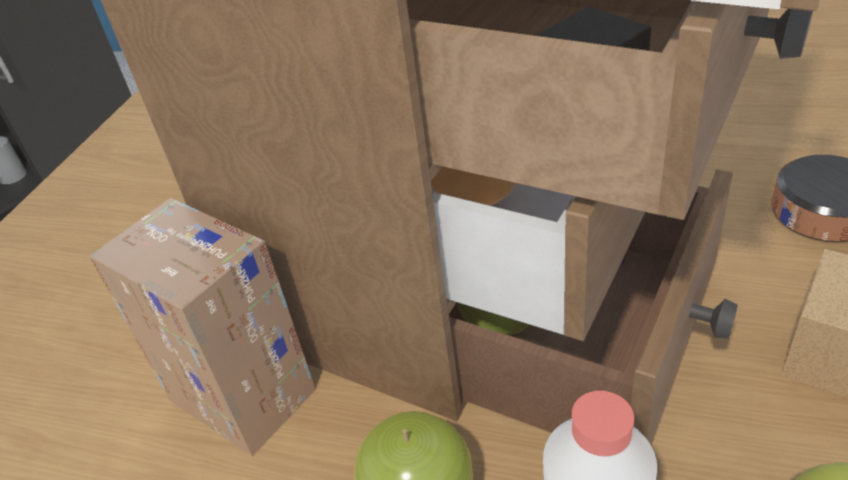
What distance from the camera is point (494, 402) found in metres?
0.521

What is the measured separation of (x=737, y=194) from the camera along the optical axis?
0.684 metres

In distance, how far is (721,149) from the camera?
737mm

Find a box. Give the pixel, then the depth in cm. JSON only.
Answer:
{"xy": [209, 320], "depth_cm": 45.3}

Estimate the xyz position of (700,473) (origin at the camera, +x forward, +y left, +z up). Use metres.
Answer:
(0.484, -0.180, -0.152)

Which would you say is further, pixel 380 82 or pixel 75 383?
pixel 75 383

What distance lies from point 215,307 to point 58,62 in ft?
5.174

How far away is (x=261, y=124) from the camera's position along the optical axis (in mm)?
427

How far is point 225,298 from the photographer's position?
0.458m

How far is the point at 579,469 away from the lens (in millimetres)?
376

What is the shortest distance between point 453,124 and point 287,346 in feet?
0.750

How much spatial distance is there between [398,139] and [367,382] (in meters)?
0.243

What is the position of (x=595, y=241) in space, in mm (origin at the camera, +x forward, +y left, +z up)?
(395, -91, -1)

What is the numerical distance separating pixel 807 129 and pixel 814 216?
17.3cm

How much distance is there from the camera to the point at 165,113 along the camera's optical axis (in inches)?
18.34

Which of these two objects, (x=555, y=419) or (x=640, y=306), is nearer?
(x=555, y=419)

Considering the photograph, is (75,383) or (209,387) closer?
(209,387)

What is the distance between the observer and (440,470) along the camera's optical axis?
17.30 inches
